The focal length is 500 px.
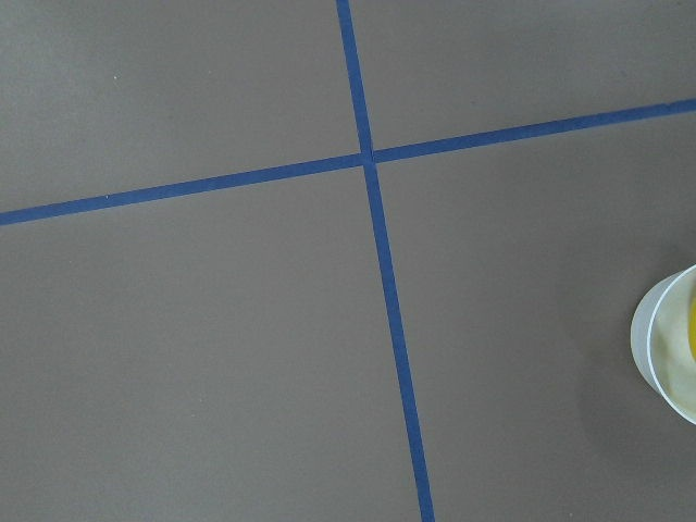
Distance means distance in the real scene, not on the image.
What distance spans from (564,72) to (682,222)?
14.8 cm

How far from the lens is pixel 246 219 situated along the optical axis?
39.8 centimetres

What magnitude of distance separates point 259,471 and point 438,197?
25.4cm

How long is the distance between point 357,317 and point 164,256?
0.16 meters

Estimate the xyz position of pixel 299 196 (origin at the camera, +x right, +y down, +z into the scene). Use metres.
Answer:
(-0.038, -0.053, 0.397)

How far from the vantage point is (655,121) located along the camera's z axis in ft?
1.29

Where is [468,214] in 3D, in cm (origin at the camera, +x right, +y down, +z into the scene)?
(9.4, -3.8, 39.3)

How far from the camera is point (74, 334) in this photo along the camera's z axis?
1.305 feet

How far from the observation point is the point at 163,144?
40.1cm

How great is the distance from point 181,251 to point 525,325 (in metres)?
0.28

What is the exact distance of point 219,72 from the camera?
402 mm

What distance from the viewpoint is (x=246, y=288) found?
0.40 m

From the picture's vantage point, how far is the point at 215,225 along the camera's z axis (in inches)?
15.67

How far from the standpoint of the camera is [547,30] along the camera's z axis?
0.40 m

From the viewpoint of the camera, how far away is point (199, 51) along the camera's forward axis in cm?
40.3

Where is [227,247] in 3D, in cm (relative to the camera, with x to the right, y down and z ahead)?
(-9.5, -1.2, 39.7)

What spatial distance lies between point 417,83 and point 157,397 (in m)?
0.32

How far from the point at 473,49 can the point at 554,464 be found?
32.8 centimetres
